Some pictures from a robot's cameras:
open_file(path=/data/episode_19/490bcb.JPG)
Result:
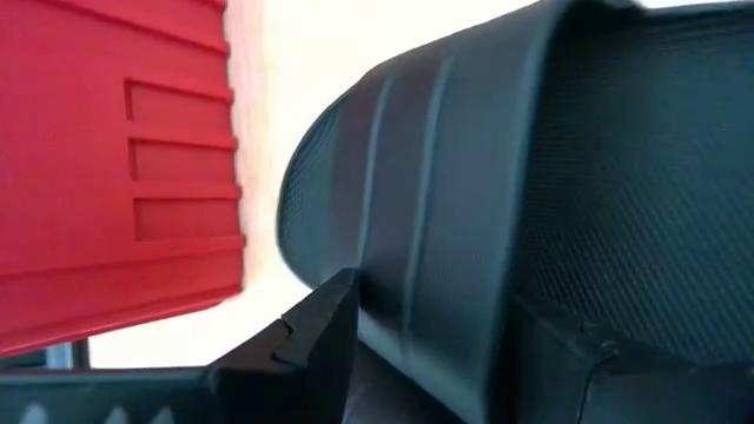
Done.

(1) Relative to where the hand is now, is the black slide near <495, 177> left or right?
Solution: right
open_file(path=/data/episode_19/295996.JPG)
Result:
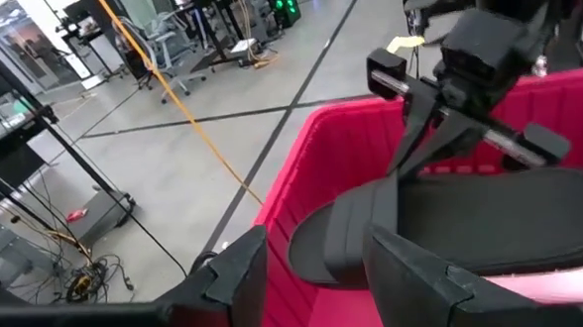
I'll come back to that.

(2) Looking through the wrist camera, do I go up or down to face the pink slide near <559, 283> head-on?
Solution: down
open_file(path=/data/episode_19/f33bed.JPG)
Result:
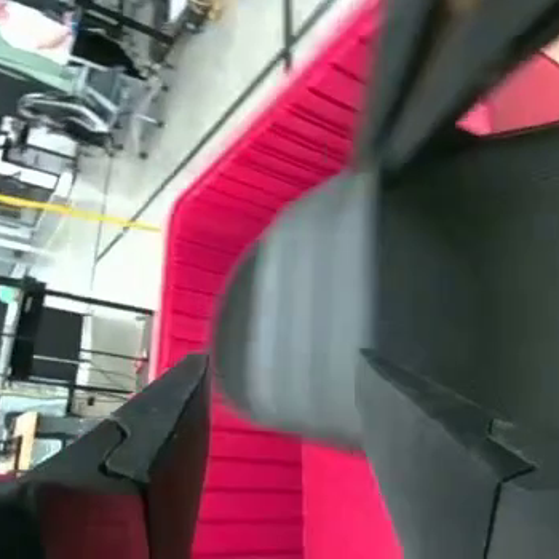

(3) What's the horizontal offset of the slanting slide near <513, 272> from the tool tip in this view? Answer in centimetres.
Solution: 6 cm right
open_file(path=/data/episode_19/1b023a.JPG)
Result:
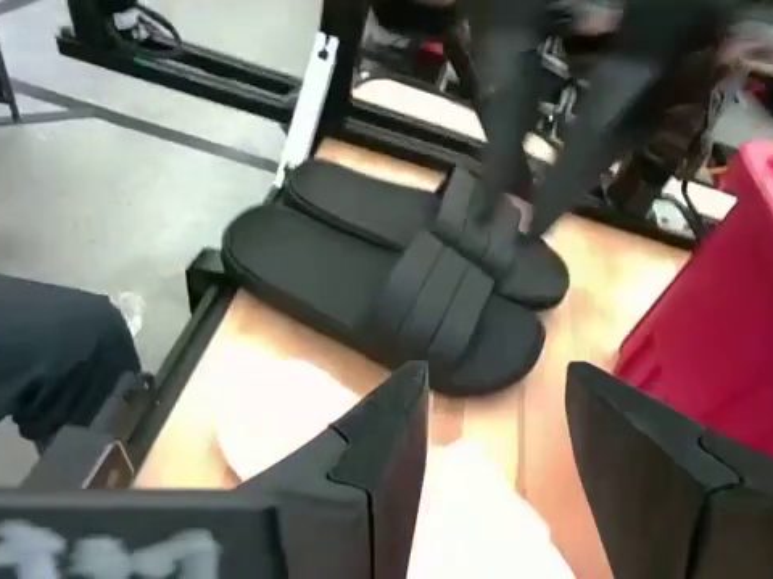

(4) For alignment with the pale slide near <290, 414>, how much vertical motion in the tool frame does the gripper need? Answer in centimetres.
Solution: 13 cm down
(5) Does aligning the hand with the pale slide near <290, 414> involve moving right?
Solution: no
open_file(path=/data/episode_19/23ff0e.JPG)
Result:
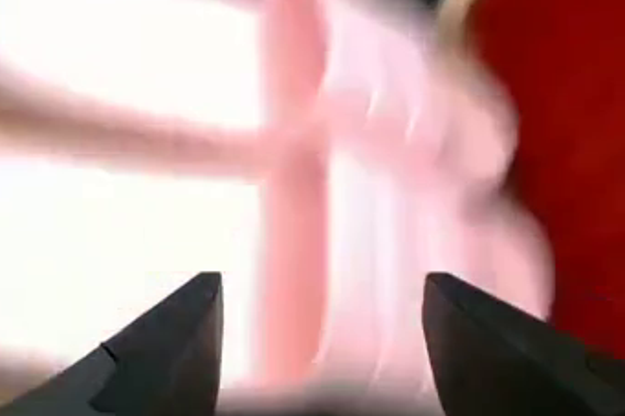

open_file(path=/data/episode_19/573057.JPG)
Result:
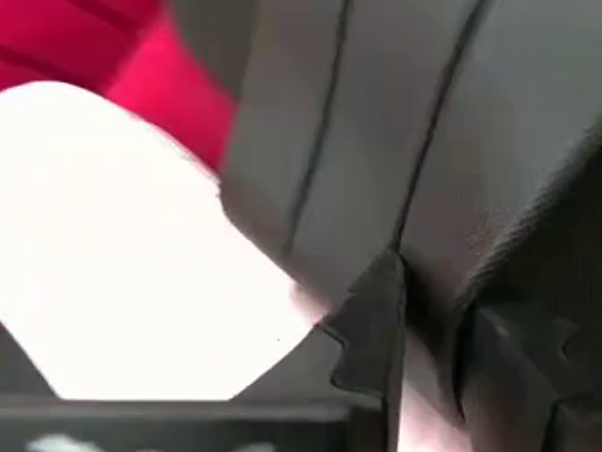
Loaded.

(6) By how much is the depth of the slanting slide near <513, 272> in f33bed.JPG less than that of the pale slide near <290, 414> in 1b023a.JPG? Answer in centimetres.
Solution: 20 cm
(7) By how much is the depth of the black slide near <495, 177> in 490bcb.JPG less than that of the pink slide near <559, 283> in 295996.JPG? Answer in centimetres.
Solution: 27 cm
